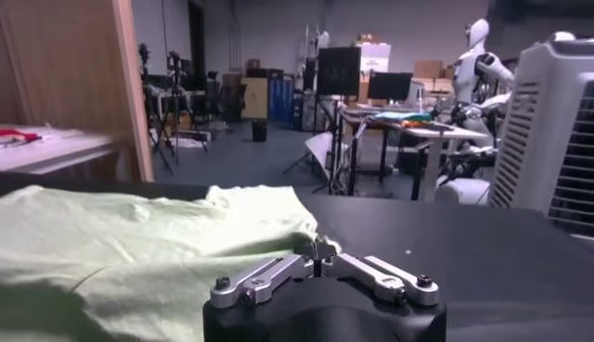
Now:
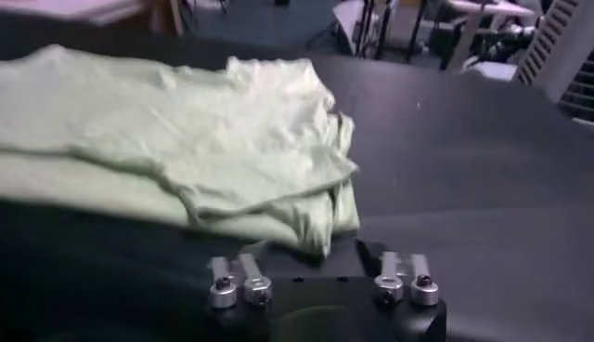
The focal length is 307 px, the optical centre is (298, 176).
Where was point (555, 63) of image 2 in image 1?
[530, 180]
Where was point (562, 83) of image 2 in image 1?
[545, 199]
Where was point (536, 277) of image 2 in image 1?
out of view
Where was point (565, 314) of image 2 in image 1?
out of view
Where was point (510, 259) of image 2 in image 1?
out of view
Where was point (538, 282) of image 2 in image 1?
out of view
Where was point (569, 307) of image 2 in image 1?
out of view
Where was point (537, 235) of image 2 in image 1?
out of view
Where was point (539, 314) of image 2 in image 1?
out of view
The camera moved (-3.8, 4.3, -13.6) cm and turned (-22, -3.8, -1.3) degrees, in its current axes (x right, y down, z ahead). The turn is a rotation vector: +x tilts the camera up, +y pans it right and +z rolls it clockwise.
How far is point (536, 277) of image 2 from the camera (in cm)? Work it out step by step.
Match in image 1: out of view, so can't triangulate
Estimated depth ≈ 31.0 cm
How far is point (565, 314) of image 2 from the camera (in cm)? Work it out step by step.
Match in image 1: out of view, so can't triangulate
Estimated depth ≈ 27.9 cm
